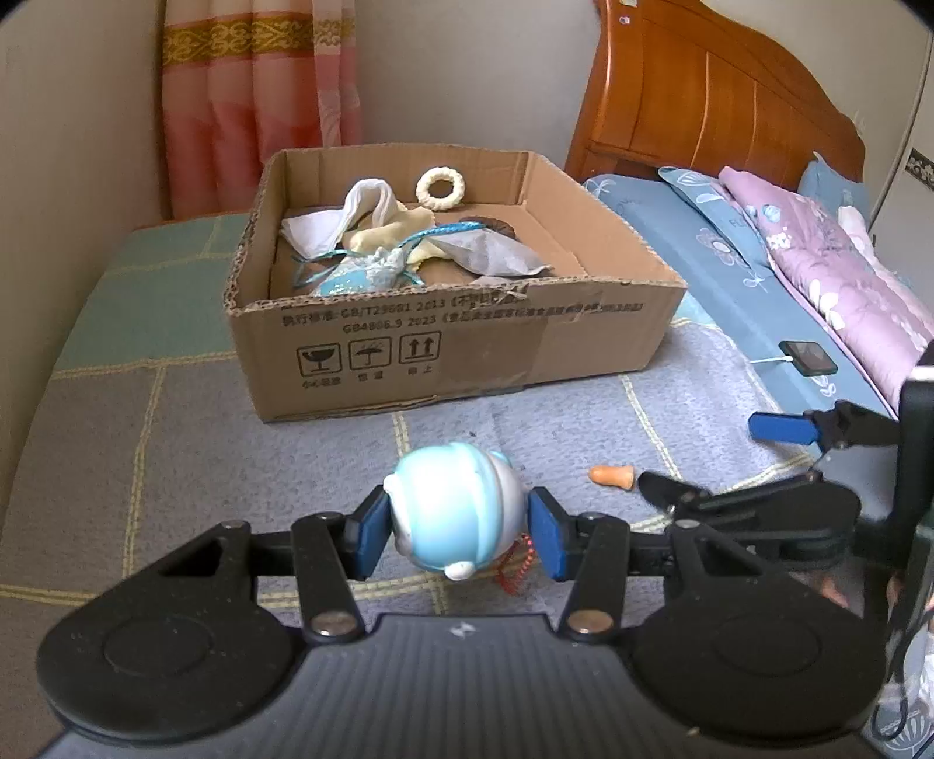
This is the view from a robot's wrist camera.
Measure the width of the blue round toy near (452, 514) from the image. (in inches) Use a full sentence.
The physical width of the blue round toy near (452, 514) comes out to 1.7 inches.
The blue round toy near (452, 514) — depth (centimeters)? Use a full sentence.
The distance between the lens and the blue round toy near (452, 514) is 12.6 centimeters.
